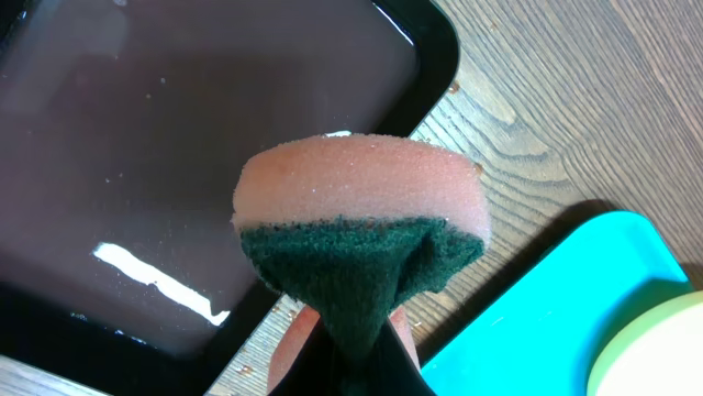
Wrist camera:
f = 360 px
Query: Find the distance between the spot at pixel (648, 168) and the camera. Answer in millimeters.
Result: 269 millimeters
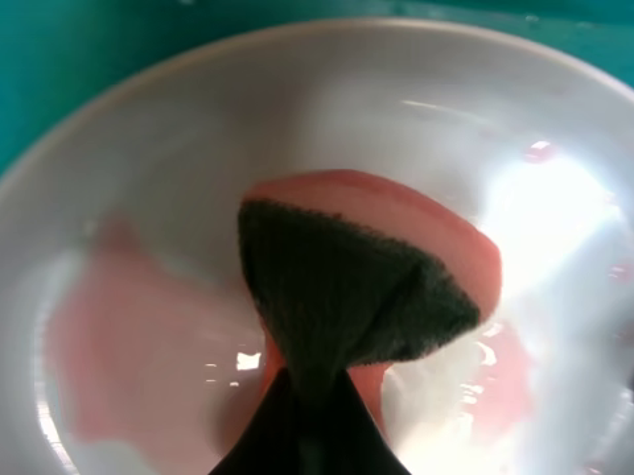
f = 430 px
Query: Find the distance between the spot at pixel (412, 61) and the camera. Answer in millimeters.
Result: 84 millimeters
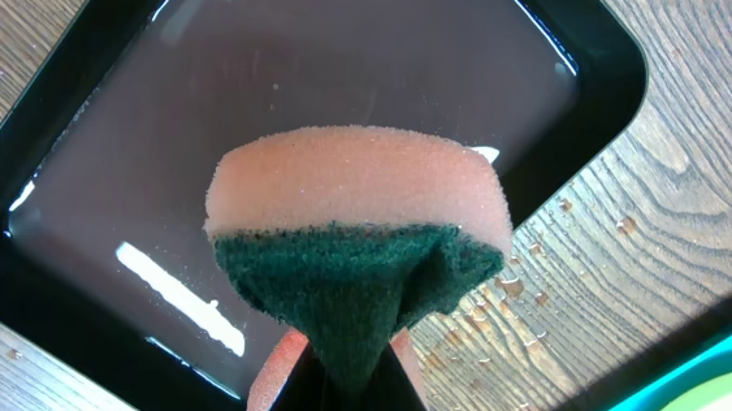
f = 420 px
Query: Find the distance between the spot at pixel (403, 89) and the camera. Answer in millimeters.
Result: 203 millimeters
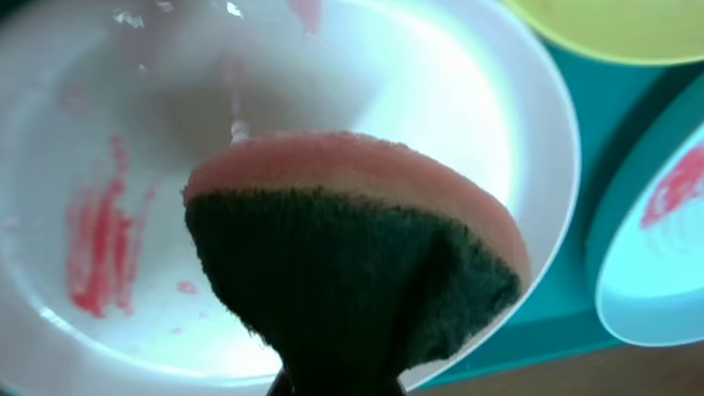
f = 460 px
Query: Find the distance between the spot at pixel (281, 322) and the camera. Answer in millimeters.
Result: 67 millimeters
